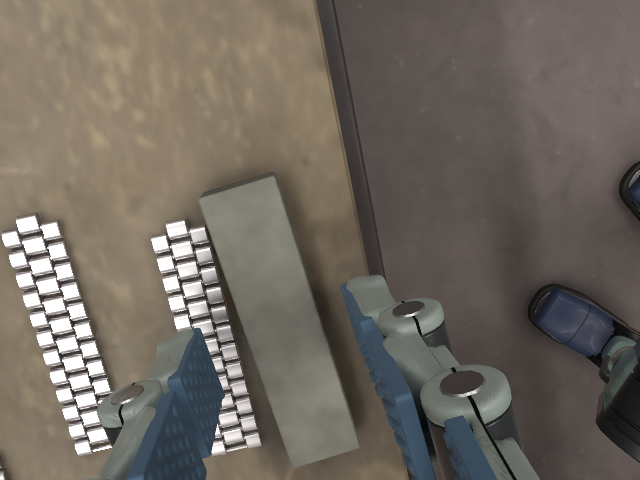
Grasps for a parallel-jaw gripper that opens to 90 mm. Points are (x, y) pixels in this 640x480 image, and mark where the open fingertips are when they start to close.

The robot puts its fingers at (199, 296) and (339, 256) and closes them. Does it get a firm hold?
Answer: Yes

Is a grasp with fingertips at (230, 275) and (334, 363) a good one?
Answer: No

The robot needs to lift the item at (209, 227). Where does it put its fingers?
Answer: [[216, 340], [351, 299]]

